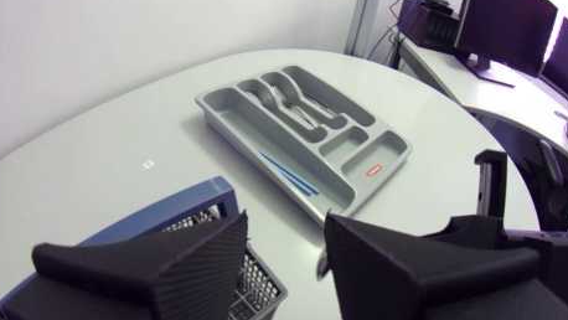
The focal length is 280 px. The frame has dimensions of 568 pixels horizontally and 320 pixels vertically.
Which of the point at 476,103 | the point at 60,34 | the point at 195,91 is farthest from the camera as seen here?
the point at 476,103

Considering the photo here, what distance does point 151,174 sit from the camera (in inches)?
17.50

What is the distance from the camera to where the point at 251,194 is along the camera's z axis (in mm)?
445

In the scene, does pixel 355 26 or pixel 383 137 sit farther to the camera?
pixel 355 26

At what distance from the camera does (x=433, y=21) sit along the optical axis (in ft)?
3.436

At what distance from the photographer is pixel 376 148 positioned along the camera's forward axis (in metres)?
0.553

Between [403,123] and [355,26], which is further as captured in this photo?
[355,26]

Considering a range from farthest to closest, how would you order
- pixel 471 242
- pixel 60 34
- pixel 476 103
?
pixel 476 103 → pixel 60 34 → pixel 471 242

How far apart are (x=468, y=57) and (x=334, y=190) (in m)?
1.291

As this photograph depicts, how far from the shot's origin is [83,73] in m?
0.498

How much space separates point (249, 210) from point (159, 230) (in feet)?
0.898

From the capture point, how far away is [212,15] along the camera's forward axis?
68.2 cm

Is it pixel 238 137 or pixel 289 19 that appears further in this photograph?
pixel 289 19

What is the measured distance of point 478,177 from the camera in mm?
539

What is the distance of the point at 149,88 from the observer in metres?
0.626

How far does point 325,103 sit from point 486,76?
99.1 centimetres

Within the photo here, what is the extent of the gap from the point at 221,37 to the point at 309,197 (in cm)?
56.1

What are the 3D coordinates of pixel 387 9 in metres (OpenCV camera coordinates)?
(0.578, -0.833, 1.328)

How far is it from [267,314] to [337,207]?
0.258 metres

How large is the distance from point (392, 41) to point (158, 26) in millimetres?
1223

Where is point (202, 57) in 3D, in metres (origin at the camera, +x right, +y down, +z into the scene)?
(-0.235, -0.292, 0.747)

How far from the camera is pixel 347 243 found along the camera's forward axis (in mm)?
82

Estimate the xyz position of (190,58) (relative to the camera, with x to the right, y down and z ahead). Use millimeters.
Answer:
(-262, -279, 718)
